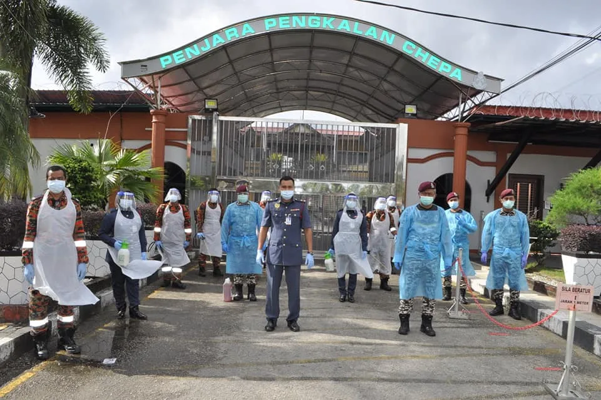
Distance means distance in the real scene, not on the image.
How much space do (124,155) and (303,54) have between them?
21.5 feet

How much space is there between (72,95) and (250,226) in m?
6.43

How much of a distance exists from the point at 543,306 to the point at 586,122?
6.87m

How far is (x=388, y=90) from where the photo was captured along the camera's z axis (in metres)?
15.0

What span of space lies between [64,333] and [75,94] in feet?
26.0

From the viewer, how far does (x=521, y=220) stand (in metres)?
6.81

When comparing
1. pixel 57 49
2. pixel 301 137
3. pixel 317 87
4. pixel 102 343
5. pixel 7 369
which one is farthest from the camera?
pixel 317 87

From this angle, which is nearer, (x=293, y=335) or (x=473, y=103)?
(x=293, y=335)

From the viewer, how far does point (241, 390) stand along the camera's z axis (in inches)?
150

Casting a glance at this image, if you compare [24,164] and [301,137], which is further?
[301,137]

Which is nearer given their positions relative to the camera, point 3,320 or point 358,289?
point 3,320

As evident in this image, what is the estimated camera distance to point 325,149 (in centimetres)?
1241

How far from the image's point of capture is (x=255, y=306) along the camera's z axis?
695 centimetres

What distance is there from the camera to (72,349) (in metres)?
4.57

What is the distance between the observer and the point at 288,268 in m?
5.79

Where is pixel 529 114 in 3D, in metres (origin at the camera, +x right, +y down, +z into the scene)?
(8.53, -3.19, 16.56)

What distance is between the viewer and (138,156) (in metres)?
9.45

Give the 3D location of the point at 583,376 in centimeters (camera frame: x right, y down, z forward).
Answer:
(288, 179, 451)

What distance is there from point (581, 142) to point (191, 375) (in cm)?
1389

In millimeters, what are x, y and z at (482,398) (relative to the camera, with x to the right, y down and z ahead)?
(1571, 1712, 3838)

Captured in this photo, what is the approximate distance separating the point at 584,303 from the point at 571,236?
4.01 metres

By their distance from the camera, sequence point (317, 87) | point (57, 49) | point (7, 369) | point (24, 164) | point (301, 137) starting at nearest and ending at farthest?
point (7, 369)
point (24, 164)
point (57, 49)
point (301, 137)
point (317, 87)

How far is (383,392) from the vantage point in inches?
152
